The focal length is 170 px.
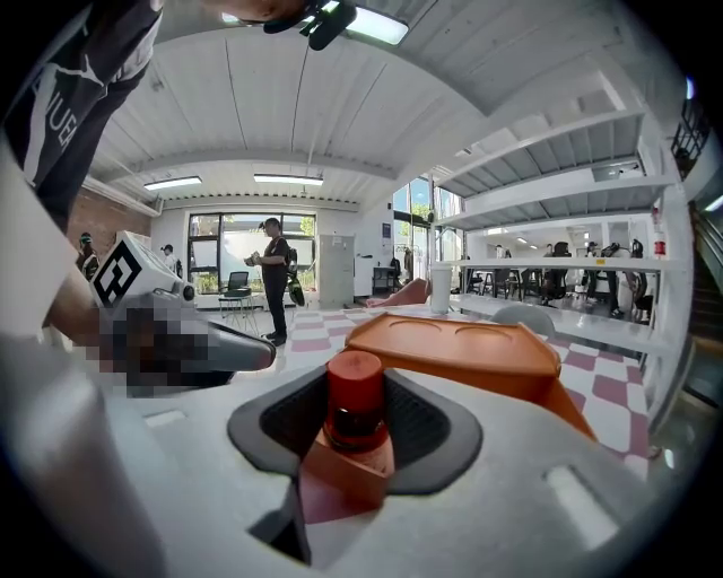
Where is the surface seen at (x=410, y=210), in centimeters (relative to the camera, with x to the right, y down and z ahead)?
(177.2, -258.9, 547.9)

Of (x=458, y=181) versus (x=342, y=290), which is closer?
(x=458, y=181)

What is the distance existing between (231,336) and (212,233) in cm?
531.5

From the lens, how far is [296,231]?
4437mm

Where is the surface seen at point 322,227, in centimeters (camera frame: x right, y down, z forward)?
(-96.7, -154.1, 433.9)

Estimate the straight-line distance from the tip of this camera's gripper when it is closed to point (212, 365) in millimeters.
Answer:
118

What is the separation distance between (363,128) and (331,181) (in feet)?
5.331

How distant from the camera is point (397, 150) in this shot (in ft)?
7.568

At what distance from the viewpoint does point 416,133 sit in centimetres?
187.7

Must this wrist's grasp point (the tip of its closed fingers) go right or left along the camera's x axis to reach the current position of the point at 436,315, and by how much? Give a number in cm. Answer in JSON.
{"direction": "right", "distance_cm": 29.2}

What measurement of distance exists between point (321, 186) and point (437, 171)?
4898mm

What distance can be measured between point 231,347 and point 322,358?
0.645ft

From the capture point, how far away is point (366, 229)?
4739 mm

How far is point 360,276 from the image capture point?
4.360 meters

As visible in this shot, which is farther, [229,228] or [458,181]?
[229,228]

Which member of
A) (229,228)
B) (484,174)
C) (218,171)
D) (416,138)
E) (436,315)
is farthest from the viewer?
(229,228)

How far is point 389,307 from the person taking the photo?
0.754 meters

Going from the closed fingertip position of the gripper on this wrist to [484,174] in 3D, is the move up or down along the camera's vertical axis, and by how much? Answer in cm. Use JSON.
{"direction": "up", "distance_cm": 110.1}

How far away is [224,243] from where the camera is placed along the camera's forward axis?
12.310 ft

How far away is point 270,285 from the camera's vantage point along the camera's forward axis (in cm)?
210.2

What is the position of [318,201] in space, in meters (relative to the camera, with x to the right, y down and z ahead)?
(-1.083, -2.223, 4.184)

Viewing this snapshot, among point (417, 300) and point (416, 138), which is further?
point (416, 138)

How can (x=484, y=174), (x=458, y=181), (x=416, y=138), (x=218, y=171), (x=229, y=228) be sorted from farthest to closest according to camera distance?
(x=229, y=228)
(x=218, y=171)
(x=416, y=138)
(x=458, y=181)
(x=484, y=174)

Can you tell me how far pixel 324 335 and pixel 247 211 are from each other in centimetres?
496.0

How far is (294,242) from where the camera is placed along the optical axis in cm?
446.2

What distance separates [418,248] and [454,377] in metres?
5.984

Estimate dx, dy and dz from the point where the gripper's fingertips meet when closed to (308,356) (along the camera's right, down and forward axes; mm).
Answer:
(-87, 80, 195)
